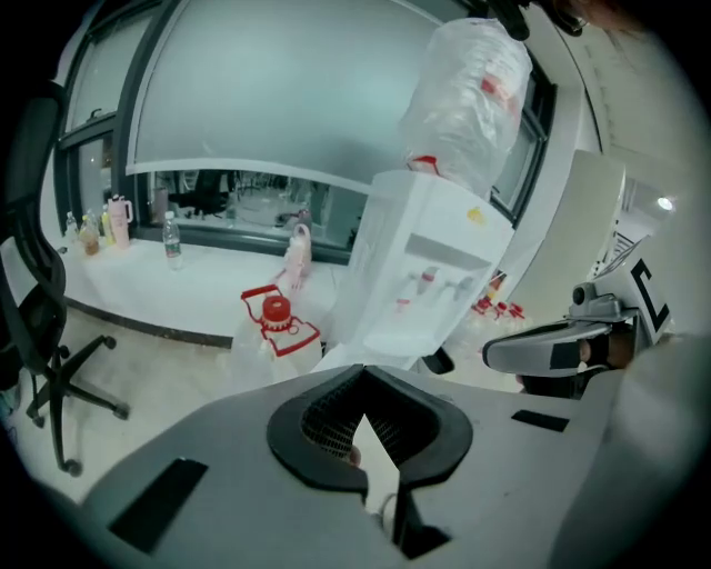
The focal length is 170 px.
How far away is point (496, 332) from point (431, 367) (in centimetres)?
42.2

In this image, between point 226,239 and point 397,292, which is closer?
point 397,292

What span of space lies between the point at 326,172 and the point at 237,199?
51.2cm

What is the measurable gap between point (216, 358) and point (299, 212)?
34.01 inches

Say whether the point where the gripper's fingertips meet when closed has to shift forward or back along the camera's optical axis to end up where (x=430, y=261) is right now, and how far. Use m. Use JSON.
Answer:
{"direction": "forward", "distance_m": 0.236}

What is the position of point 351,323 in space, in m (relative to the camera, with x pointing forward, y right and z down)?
(0.420, -0.016, 0.105)

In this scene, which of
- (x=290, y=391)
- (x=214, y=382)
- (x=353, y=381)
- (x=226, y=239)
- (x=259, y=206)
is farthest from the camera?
(x=259, y=206)

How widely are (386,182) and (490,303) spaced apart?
0.927 m

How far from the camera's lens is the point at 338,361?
16.01 inches

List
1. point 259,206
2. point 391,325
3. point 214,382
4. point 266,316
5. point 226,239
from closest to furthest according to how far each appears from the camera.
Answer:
point 266,316
point 391,325
point 214,382
point 226,239
point 259,206

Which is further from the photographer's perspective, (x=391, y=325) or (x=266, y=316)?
(x=391, y=325)

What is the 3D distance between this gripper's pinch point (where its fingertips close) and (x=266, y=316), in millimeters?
307

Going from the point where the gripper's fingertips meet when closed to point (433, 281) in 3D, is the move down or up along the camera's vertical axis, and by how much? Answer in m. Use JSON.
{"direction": "up", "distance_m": 0.055}

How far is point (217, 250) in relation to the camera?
673 millimetres

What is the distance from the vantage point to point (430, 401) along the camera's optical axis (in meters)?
0.060

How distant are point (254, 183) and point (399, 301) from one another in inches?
35.92

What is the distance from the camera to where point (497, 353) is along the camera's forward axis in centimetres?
11.4

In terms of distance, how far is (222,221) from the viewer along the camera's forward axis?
0.783 m

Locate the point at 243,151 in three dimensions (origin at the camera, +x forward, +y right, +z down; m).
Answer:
(0.549, -0.508, -0.584)

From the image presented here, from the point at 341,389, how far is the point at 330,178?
0.854 metres

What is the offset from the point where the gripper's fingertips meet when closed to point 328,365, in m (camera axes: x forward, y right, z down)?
(0.280, -0.082, 0.152)

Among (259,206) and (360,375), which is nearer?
(360,375)

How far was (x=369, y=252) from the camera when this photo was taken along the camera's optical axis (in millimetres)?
383

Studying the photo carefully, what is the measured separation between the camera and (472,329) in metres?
0.733

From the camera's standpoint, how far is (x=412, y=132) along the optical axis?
0.274 metres

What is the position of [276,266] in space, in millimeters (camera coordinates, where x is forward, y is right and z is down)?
(730, -378, -76)

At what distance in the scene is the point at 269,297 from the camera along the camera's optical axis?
0.358 m
